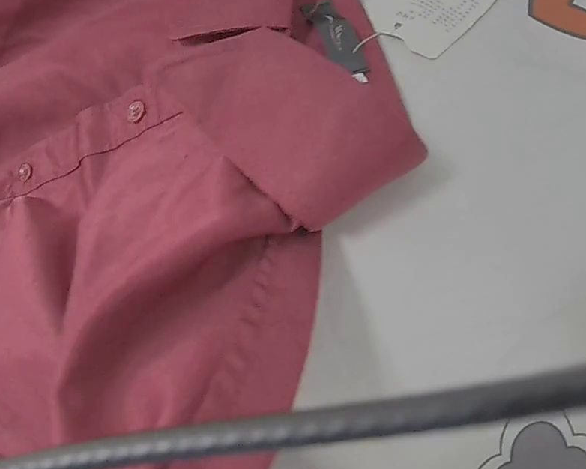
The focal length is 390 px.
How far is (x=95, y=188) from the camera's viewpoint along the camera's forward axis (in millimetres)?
169

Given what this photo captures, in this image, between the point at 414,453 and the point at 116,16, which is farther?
the point at 116,16

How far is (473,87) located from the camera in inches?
6.34

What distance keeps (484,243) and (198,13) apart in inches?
6.39

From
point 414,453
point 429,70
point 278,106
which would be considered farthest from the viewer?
point 429,70

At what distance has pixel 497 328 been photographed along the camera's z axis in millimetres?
125

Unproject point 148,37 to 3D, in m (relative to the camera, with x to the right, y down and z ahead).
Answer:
(-0.068, -0.106, 0.188)

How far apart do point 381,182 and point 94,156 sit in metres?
0.136

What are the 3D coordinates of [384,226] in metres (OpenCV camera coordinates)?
(0.033, -0.003, 0.146)

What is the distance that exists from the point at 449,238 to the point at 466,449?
0.069m

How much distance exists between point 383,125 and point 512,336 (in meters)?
0.078

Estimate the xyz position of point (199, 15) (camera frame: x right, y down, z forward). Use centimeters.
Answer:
(-3.9, -11.0, 18.3)

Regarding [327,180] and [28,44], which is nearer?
[327,180]

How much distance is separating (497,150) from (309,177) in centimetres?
7.7

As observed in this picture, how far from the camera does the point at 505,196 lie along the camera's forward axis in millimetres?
141

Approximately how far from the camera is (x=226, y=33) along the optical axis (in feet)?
0.578

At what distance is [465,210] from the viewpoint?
14.3cm

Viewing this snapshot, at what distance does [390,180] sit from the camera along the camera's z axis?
138 mm

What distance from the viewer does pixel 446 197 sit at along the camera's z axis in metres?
0.146

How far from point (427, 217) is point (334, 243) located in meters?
0.034

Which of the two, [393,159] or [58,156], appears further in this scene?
[58,156]

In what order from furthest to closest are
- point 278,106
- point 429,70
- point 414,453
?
point 429,70
point 278,106
point 414,453

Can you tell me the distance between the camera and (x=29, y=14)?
186 mm
